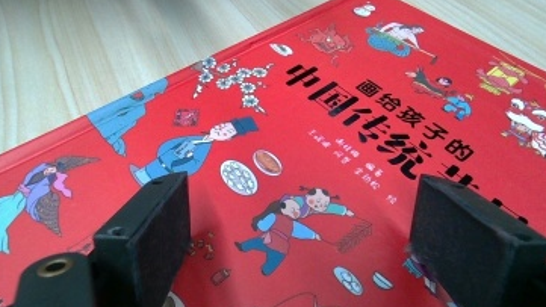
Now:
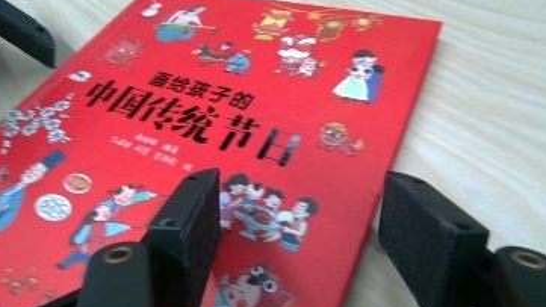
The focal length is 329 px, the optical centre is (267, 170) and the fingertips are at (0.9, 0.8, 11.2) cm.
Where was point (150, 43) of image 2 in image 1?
[360, 44]
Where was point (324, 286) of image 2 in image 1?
out of view
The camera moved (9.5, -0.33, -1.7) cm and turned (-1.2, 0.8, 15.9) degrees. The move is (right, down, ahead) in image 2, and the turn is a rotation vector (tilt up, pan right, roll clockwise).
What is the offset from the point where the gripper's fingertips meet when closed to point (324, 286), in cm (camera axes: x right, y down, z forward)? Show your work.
Match in image 1: out of view, so can't triangulate
Depth ≈ 9.2 cm
Right of the camera = (x - centre x) × depth / focal length = (324 - 267) × 9.2 / 329 = 1.6 cm
Down from the camera = (y - centre y) × depth / focal length = (286 - 170) × 9.2 / 329 = 3.2 cm
From the fingertips = (right, down, depth) - fingertips = (1.6, 3.2, 9.2) - (0.9, 0.8, 11.2) = (0.7, 2.4, -2.0) cm
Is that point where the fingertips would close? maybe
